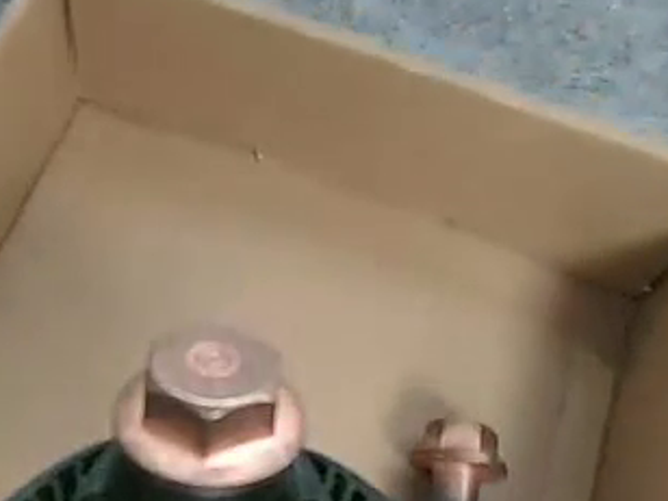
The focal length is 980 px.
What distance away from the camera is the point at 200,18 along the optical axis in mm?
210

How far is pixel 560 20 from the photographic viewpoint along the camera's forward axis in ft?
0.940

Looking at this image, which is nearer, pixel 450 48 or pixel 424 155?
pixel 424 155

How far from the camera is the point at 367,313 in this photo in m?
0.235

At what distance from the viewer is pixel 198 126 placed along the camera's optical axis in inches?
9.68

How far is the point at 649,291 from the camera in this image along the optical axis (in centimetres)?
24.2

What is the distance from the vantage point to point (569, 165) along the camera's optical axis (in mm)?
216

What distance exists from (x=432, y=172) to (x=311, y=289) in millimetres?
40

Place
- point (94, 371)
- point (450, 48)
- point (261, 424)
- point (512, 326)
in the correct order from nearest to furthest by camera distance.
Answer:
point (261, 424) < point (94, 371) < point (512, 326) < point (450, 48)

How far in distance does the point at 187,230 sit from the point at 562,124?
9.1cm

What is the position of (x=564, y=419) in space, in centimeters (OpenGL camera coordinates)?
(5.3, -3.9, -23.0)

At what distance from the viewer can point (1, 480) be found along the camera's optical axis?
205mm

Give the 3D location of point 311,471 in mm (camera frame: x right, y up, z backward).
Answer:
(-3, -27, -117)

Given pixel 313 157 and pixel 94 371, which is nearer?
pixel 94 371

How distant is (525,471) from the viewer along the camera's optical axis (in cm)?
22.3

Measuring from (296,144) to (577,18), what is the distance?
0.100 meters

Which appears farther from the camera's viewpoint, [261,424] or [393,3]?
[393,3]

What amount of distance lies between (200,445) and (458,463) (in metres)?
0.114

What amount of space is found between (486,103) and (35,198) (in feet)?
0.359

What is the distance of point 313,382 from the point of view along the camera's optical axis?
226mm

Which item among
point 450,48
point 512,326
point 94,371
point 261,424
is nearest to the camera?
point 261,424

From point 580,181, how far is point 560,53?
2.91 inches

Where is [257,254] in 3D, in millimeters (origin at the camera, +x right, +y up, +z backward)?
(-19, -1, -238)
